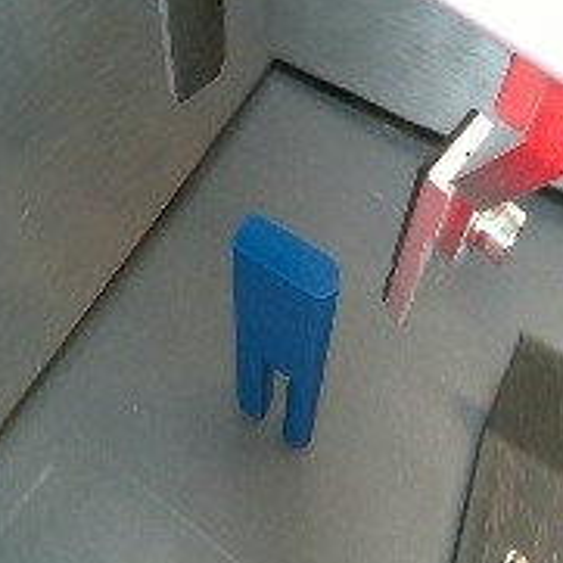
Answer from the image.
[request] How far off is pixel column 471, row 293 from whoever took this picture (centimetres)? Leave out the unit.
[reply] 29.5
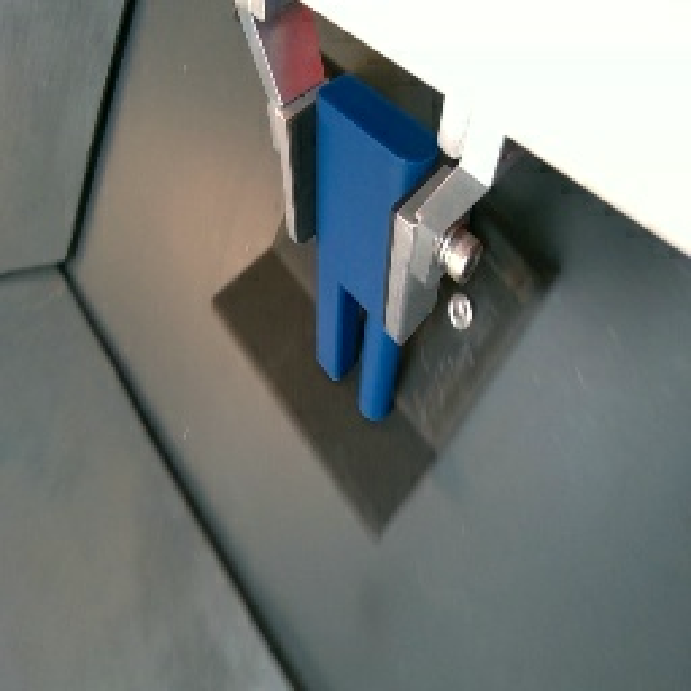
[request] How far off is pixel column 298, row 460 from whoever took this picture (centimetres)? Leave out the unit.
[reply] 24.2
